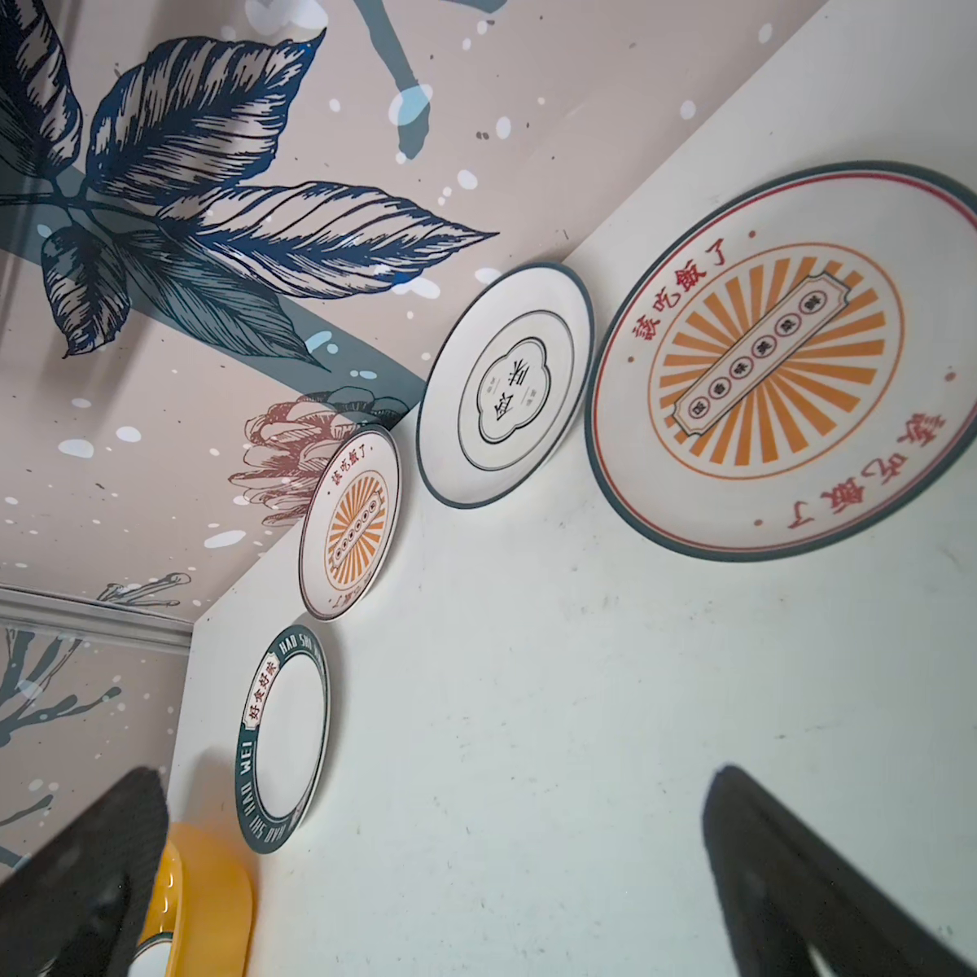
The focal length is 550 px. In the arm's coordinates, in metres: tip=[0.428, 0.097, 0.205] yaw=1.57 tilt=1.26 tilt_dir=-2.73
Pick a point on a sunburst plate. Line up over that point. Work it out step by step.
Sunburst plate: pixel (799, 363)
Going straight down, the gripper lands at: (848, 830)
Error right in the picture ≈ 0.050 m, ignoring height (the point only appears left of the landing spot because of the viewpoint)
Error up in the picture ≈ 0.168 m
Picture right, in the arm's axes = (cos(yaw), sin(yaw)) = (cos(1.57), sin(1.57)) = (0.001, 1.000)
Picture up, in the arm's axes = (-sin(yaw), cos(yaw)) = (-1.000, 0.001)
Move = error right * picture right + error up * picture up = 0.050 * (0.001, 1.000) + 0.168 * (-1.000, 0.001) = (-0.168, 0.050) m
Target = tip + move = (0.428, 0.097) + (-0.168, 0.050) = (0.260, 0.147) m
Distance to move = sqrt((-0.168)^2 + 0.050^2) = 0.175 m
Lined up already (within 0.02 m)? 0.175 >= 0.02, so no
